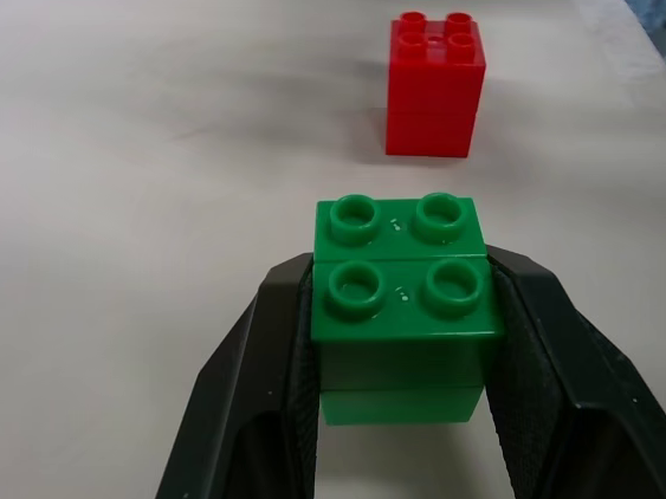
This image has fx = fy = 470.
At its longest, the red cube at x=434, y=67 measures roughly 0.051m.
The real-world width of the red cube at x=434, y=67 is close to 0.032m.
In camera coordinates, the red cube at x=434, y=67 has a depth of 0.157m.
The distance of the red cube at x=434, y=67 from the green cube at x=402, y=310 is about 0.108m.
